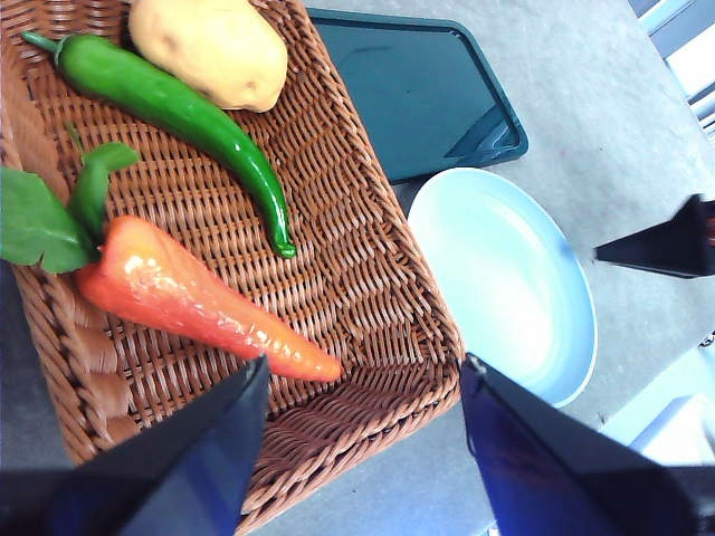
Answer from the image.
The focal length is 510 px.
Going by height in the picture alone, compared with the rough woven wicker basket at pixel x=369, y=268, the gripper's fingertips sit lower.
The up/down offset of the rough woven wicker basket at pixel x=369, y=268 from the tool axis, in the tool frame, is 0.04 m down.
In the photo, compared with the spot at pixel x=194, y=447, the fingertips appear higher.
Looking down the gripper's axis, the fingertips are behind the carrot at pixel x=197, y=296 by 0.09 m.
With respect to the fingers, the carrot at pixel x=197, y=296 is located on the left.
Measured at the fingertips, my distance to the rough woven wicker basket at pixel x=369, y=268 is 0.18 m.
